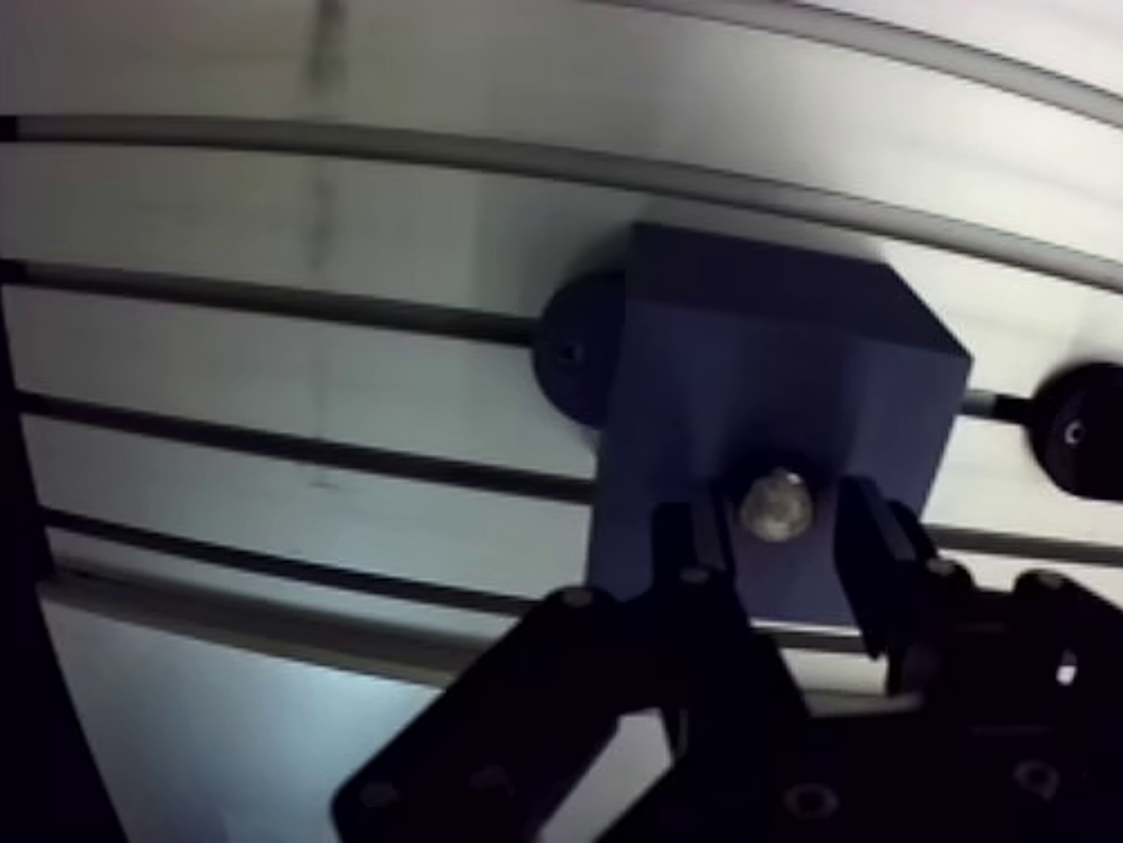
is the metal bolt at (778, 498) over 3.4 cm wide
Reply YES or NO.
NO
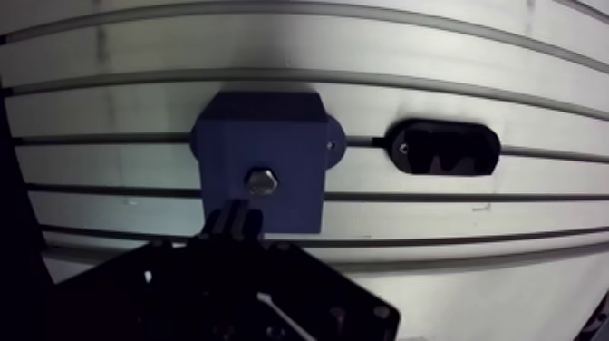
is the bolt at (261, 181) over 4 cm wide
Reply YES or NO.
NO
